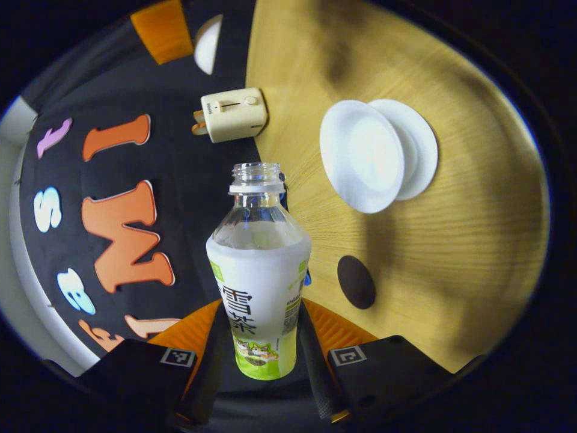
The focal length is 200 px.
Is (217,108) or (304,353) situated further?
(217,108)

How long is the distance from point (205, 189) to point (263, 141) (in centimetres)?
23.9

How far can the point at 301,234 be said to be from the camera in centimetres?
9.4

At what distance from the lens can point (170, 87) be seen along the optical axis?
39.0 cm

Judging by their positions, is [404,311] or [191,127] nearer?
[404,311]

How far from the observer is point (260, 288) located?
0.265 feet

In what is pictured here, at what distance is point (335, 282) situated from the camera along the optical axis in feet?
1.091

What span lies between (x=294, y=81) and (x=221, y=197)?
421mm

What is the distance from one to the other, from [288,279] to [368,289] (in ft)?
0.666

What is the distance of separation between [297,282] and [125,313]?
706 mm

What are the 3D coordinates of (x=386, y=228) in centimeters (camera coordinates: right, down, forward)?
(10.4, 1.3, 18.4)

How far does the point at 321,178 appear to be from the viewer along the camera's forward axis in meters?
0.292

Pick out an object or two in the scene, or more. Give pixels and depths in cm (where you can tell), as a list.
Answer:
- uncapped water bottle [259, 283]
- teacup [378, 154]
- dark coaster [355, 281]: 26.3 cm

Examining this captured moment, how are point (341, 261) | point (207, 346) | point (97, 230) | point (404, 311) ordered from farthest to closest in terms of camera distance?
point (97, 230), point (341, 261), point (404, 311), point (207, 346)

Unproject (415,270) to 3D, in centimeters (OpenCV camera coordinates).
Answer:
(12.6, 5.7, 15.0)

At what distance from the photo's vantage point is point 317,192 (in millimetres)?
319

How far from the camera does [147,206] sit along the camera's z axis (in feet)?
1.517

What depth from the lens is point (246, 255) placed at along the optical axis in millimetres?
77
